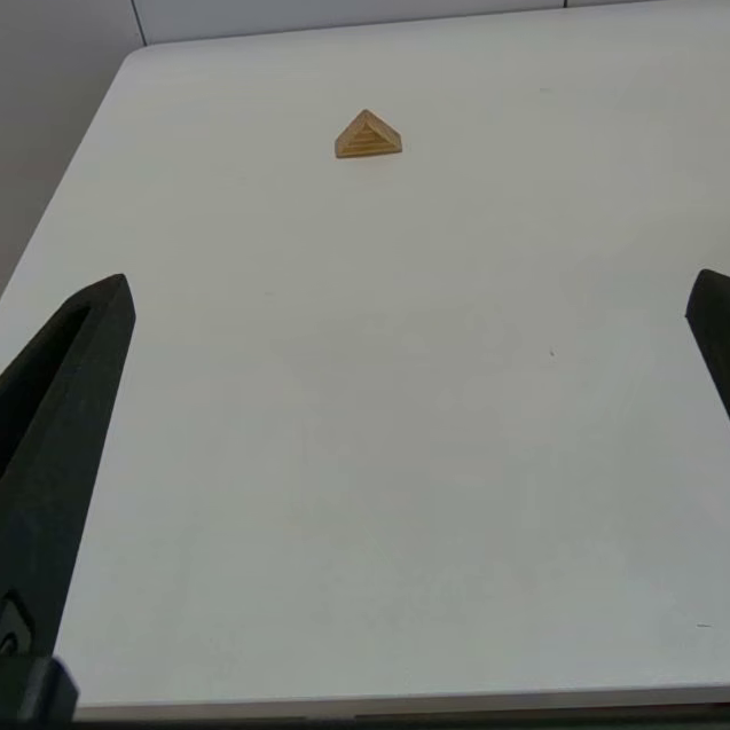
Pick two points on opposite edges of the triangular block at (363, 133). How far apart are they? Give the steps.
Actual size ≈ 4.1 cm
Edges: (338, 136), (395, 130)
Size in the image = √((395 − 338)² + (136 − 130)²) = 57 px
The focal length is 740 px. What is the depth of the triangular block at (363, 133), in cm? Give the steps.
Distance from the camera = focal length × actual size ÷ size in the image = 740 × 4.1 ÷ 57 = 53.2 cm
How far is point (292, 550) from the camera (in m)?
0.32
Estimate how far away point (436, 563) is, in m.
0.31
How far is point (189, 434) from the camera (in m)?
0.36
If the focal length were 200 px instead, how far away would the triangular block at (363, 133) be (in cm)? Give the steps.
Distance from the camera = focal length × actual size ÷ size in the image = 200 × 4.1 ÷ 57 = 14.4 cm
